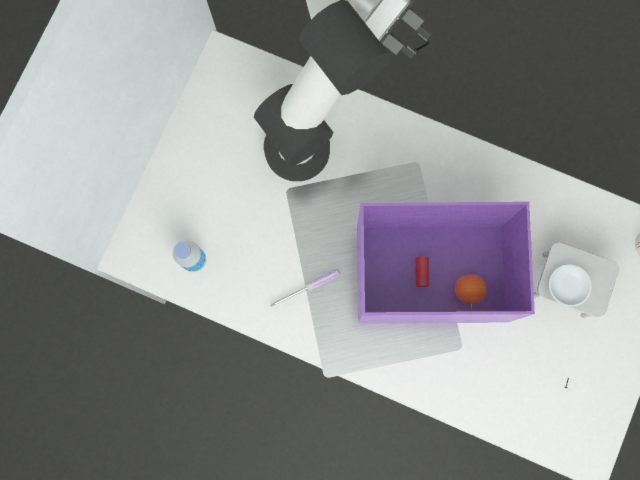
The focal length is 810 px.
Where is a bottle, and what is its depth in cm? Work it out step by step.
Pixel: (189, 256)
Opposite edges: (180, 265), (198, 247)
Apparent size = √((198 - 180)² + (265 - 247)²) = 25 px
Actual size ≈ 4.8 cm
Distance from the camera = focal length × actual size / apparent size = 810 × 4.8 / 25 = 155.5 cm
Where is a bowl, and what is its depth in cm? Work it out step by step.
Pixel: (570, 285)
Opposite edges: (555, 270), (584, 300)
Apparent size = √((584 - 555)² + (300 - 270)²) = 42 px
Actual size ≈ 7.7 cm
Distance from the camera = focal length × actual size / apparent size = 810 × 7.7 / 42 = 148.5 cm
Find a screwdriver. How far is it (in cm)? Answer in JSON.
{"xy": [312, 284], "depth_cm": 163.3}
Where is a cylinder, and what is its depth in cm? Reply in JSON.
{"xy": [422, 271], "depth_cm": 161.9}
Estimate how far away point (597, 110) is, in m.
2.425
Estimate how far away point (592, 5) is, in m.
2.481
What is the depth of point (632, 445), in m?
2.262
